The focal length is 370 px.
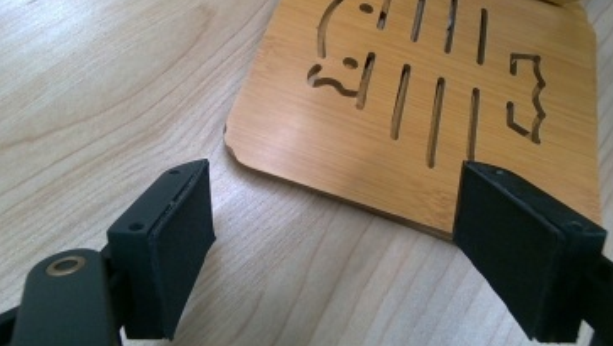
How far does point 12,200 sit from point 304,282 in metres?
0.095

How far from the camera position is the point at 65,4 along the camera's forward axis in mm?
140

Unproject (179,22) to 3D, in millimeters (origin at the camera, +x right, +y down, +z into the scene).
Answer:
(-51, -61, 145)

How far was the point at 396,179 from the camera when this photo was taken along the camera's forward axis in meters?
0.127

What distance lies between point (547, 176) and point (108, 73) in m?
0.168

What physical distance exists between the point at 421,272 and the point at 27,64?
0.514 feet

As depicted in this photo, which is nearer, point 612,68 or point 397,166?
point 397,166

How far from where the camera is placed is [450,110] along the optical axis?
0.141m

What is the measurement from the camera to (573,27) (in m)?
0.171

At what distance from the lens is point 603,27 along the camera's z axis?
0.188 metres

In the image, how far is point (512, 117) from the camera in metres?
0.146

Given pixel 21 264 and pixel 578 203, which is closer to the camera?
pixel 21 264

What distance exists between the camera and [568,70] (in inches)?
6.30

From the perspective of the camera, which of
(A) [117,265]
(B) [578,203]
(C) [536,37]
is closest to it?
(A) [117,265]

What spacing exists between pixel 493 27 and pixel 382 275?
0.400 ft

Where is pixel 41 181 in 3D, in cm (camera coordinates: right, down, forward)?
(-8.5, 0.3, 11.6)

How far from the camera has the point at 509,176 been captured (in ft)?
0.283
